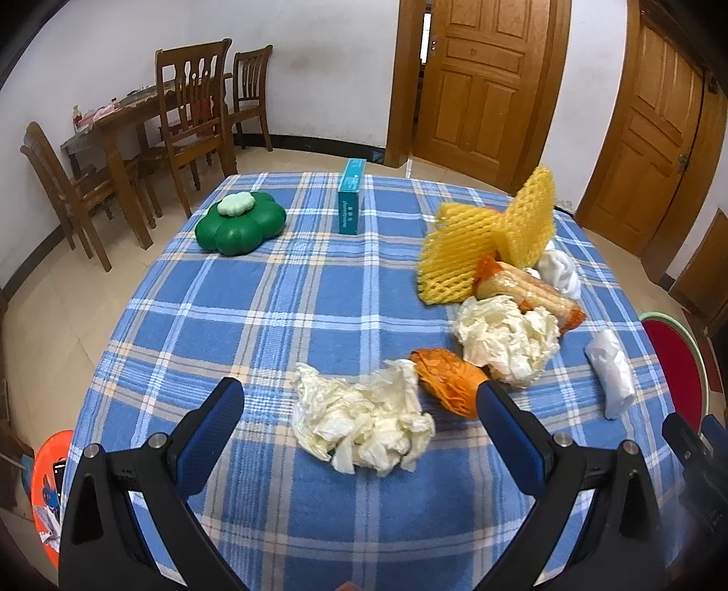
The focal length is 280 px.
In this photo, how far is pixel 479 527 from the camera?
108 mm

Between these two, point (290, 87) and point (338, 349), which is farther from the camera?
point (290, 87)

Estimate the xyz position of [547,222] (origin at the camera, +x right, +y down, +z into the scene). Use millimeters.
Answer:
(162, -68, 197)

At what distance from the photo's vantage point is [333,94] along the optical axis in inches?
60.24

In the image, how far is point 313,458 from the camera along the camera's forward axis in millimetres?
137

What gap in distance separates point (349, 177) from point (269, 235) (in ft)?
0.317

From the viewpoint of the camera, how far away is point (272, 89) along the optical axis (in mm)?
1611

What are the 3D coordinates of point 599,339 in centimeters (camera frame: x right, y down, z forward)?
(20.4, 3.4, 17.4)

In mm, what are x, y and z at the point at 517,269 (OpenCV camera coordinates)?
(109, -22, 173)

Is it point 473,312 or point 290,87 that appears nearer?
point 473,312

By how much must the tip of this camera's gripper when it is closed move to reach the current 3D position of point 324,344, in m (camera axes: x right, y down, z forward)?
(-0.024, -0.005, 0.058)

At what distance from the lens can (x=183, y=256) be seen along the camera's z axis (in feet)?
0.800

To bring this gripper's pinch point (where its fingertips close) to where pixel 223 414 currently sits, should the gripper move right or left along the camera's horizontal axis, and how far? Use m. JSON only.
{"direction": "left", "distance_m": 0.049}

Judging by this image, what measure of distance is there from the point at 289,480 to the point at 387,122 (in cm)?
192.8

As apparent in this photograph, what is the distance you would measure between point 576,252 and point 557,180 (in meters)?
1.510

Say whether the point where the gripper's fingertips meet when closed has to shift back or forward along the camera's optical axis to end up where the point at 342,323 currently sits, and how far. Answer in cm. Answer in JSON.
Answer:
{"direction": "forward", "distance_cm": 7.1}

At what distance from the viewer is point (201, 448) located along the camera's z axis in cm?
6.7

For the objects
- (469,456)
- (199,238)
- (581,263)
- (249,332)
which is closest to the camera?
(469,456)

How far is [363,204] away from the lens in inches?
12.36

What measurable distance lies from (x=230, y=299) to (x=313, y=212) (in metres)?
0.144

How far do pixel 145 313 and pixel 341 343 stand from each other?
178 millimetres

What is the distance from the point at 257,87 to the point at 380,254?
2.211 meters

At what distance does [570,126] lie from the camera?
1013 millimetres

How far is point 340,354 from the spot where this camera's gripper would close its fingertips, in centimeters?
5.4

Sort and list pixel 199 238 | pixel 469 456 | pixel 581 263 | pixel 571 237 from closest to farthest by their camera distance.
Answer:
pixel 469 456, pixel 199 238, pixel 581 263, pixel 571 237

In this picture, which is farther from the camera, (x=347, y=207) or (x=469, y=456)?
(x=347, y=207)

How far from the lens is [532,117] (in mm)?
1216
